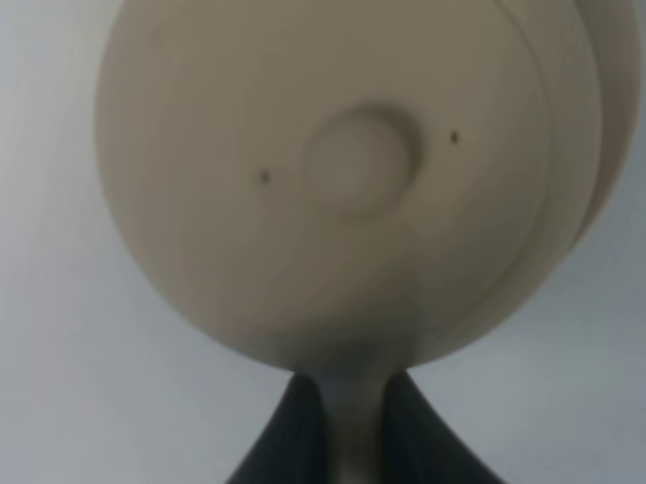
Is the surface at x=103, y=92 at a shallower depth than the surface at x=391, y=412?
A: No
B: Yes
A

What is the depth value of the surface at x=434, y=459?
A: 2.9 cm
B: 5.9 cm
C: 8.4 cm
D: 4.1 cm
C

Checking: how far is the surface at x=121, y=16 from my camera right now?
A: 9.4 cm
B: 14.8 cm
B

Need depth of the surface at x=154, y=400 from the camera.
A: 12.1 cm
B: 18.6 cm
B

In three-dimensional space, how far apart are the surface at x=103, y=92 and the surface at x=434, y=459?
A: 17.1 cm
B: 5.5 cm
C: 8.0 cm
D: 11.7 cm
D

